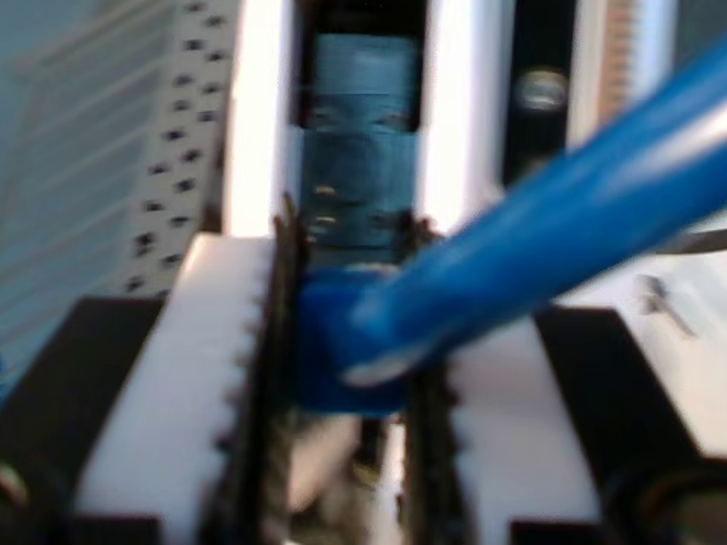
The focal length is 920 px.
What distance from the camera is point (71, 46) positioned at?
9.667 ft

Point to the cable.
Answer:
(608, 196)

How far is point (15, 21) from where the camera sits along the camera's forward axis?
2.940 metres

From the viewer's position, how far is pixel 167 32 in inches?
116.58

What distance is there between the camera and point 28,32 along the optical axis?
2.943 meters
